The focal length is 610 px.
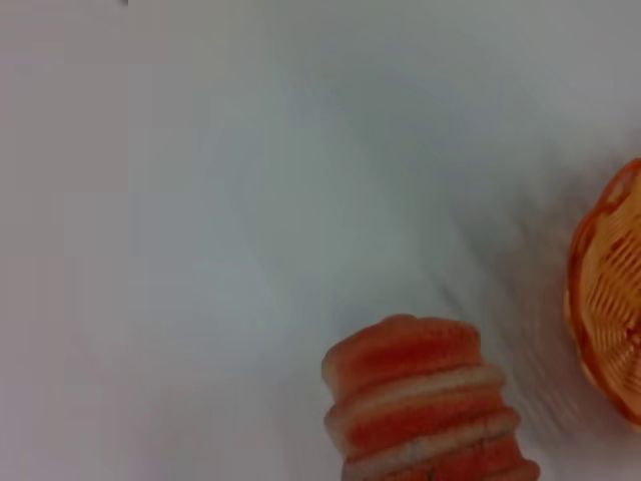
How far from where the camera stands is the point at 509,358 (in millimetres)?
272

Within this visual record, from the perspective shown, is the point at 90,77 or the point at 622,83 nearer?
the point at 90,77

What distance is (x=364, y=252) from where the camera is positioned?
276 millimetres

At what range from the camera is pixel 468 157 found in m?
0.303

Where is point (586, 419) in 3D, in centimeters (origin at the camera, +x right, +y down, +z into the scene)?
(11.9, 7.7, 26.9)

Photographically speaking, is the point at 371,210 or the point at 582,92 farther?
the point at 582,92

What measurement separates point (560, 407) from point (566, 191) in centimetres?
10.6

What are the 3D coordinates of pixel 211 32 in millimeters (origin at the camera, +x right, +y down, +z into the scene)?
(-49, -102, 297)

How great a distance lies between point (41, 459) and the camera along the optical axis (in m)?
0.224

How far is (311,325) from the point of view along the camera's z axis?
0.260 m

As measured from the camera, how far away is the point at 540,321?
281 millimetres

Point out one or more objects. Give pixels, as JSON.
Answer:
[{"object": "bread", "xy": [421, 401]}]

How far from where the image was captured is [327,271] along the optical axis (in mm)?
269

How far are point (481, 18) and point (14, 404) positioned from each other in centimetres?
29.1

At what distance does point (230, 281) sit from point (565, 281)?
0.157 meters

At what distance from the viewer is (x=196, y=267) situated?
25.9 centimetres

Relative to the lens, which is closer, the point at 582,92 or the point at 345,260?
the point at 345,260

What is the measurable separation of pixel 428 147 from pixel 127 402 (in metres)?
0.179
